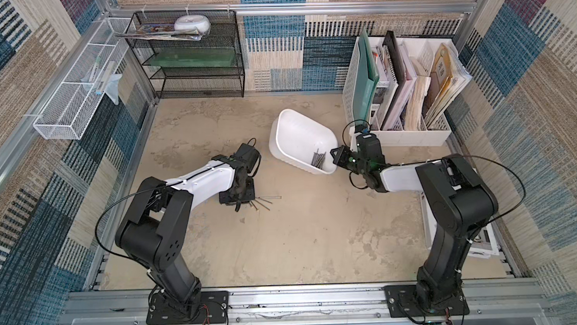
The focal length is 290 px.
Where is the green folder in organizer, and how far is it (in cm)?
(366, 76), 84.0 cm
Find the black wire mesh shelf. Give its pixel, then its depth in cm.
(183, 54), 108.9 cm
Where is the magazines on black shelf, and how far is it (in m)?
(193, 28), 0.807 m
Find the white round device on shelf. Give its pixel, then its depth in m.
(198, 23), 0.904 m
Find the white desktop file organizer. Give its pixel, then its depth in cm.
(398, 92), 86.9 cm
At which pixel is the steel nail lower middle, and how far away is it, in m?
(280, 224), 0.894 m
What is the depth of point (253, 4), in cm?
96.1
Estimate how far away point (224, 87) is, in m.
1.237
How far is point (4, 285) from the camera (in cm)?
59.5
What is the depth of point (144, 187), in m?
0.496
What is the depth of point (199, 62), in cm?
95.4
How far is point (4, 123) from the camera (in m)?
0.602
